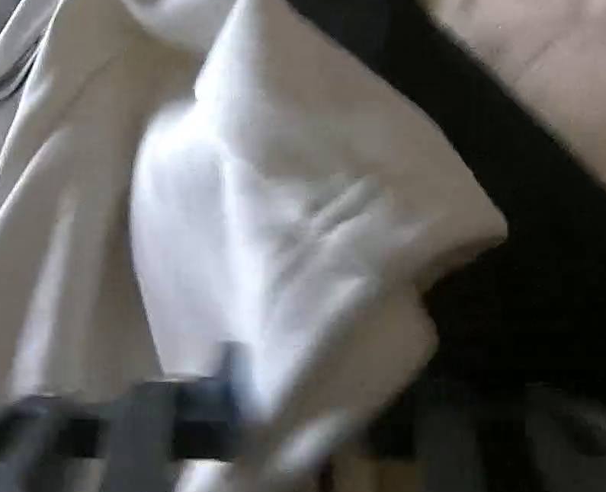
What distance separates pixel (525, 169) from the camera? About 0.174 meters.
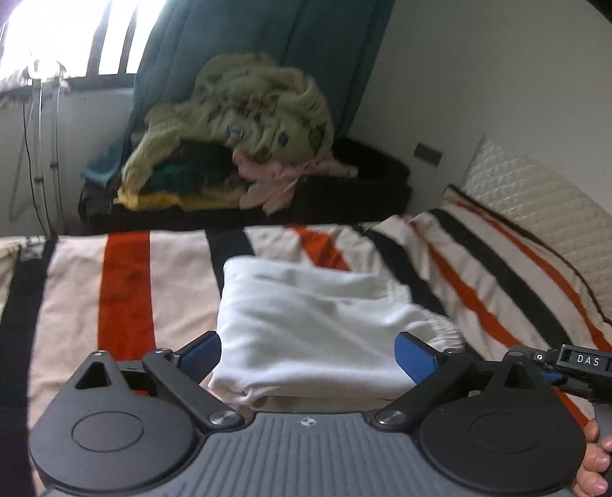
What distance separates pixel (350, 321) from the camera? About 0.411 meters.
